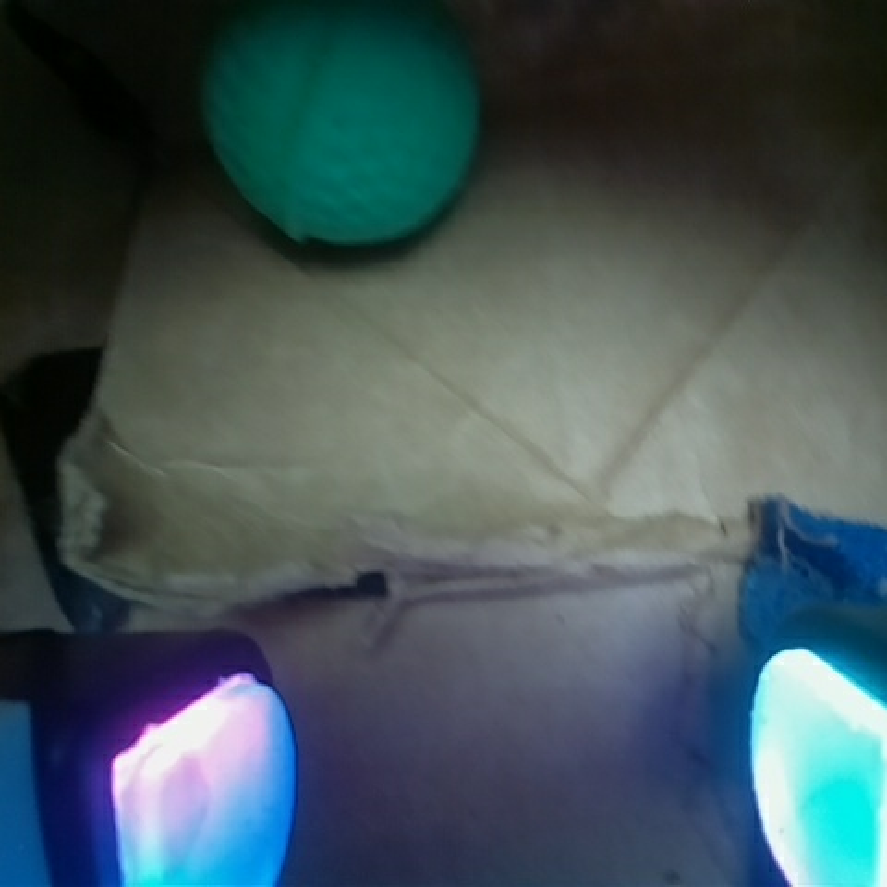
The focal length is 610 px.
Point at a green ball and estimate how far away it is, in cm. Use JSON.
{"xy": [342, 102], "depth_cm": 8.3}
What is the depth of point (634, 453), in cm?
9.6
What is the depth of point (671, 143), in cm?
10.4
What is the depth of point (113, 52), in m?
0.096
